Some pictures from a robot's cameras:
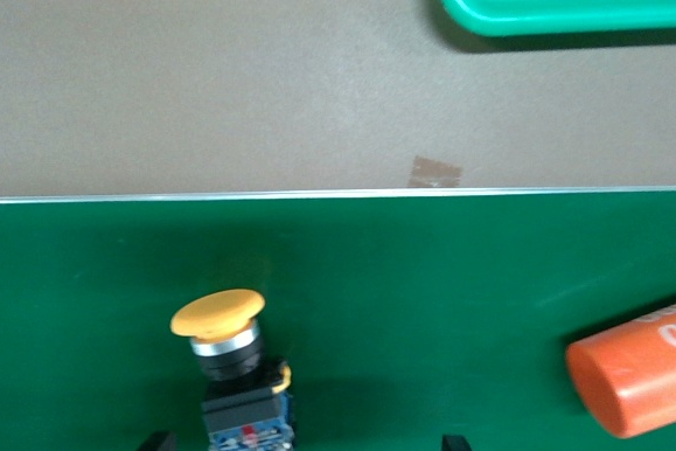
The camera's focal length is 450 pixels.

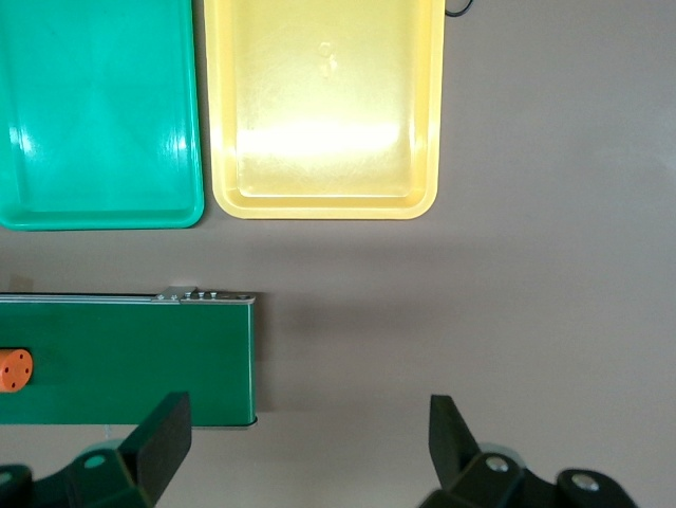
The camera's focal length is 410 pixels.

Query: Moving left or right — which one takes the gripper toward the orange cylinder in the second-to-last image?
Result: right
